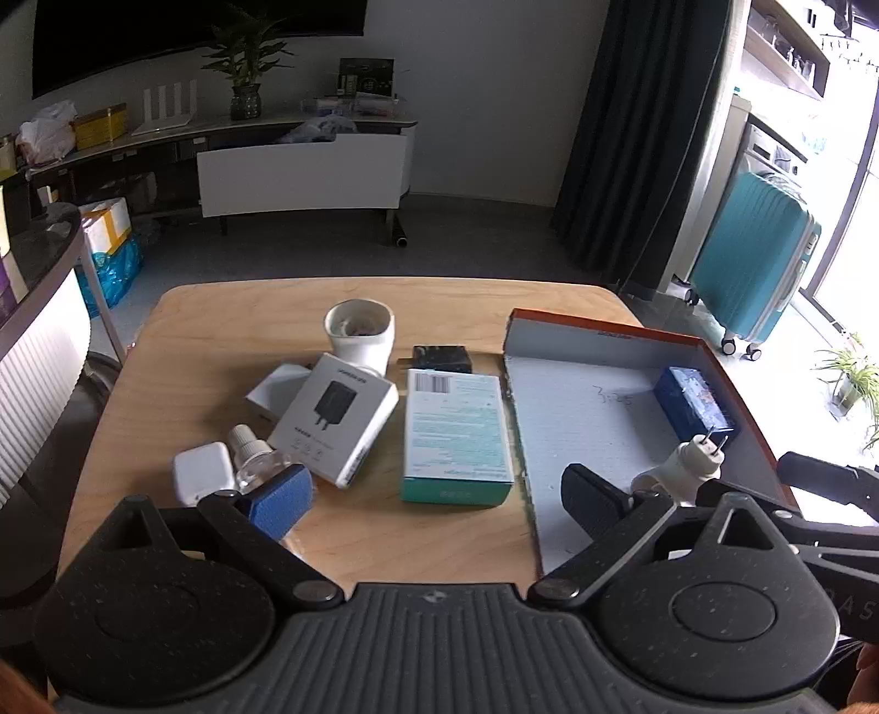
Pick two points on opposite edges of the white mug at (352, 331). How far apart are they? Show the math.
True size ~ 5.6 cm
Edges: (324, 324), (393, 342)
Size in the image = sqrt((393 - 324)**2 + (342 - 324)**2) = 71 px
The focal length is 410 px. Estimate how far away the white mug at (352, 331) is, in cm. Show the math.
Depth = focal length * true size / size in the image = 410 * 5.6 / 71 = 32.3 cm
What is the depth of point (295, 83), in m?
1.130
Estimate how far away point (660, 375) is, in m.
0.390
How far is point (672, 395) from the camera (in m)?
0.340
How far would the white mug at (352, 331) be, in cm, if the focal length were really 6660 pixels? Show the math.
Depth = focal length * true size / size in the image = 6660 * 5.6 / 71 = 525.3 cm
